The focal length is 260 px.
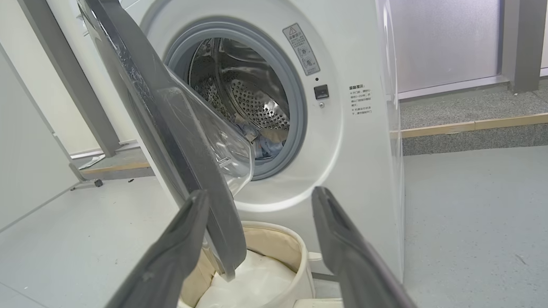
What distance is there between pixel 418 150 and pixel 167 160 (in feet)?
3.581

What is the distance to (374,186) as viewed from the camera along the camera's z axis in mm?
483

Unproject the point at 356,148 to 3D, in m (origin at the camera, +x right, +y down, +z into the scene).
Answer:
(0.141, -0.009, 0.461)

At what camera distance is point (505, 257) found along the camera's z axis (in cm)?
60.4

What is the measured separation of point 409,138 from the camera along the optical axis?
105.6 cm

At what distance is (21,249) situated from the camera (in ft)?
4.419

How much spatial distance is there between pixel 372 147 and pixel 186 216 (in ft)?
1.348

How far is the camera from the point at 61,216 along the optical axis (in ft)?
5.283

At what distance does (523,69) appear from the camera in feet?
3.403

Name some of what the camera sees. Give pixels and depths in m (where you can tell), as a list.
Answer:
- drum (251, 90)
- clothes (263, 140): 0.659 m

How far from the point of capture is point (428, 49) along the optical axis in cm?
120.1

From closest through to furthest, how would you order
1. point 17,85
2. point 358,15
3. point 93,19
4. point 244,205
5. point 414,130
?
point 93,19
point 358,15
point 244,205
point 414,130
point 17,85

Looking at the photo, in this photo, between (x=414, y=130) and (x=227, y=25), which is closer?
(x=227, y=25)

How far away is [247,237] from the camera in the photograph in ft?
2.170

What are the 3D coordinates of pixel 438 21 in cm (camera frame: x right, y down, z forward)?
(70.4, -56.7, 113.9)

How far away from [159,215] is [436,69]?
1487 mm

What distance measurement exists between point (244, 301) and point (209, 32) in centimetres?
56.8

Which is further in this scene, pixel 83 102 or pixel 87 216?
pixel 83 102
